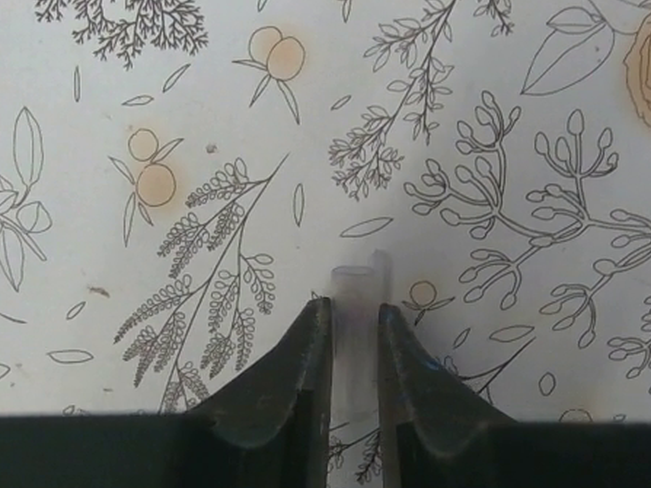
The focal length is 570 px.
I want to know how far point x=383, y=176 is from the camera. Answer in centimetres.
14.7 cm

Estimate the camera's range to the small pale translucent cap at x=353, y=289. Answer in centimetres.
15.2 cm

Let me know whether point x=325, y=63 is farther from the camera than 20 cm. Answer yes or no.
no

Estimate the true distance between the small pale translucent cap at x=353, y=289 and point x=396, y=311. Answer in centimetres.
1.9 cm

What's the z-distance of point x=396, y=311 from the camera? Answer in centimetres.
13.6 cm

the depth at point x=168, y=158? Answer in centimetres.
15.3 cm

Give me the depth of point x=439, y=341. Answer in centimetres.
15.2 cm

